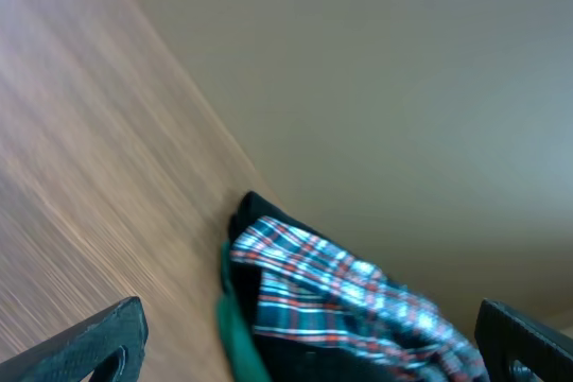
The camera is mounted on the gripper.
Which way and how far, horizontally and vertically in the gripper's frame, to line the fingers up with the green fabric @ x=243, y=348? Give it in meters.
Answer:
left 0.070 meters / down 0.191 meters
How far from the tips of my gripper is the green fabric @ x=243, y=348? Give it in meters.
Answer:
0.255 meters
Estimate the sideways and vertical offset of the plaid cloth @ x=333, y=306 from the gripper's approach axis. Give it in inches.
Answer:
right 0.5 inches / down 7.0 inches
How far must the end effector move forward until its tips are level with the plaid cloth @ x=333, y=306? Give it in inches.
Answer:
7.7 inches
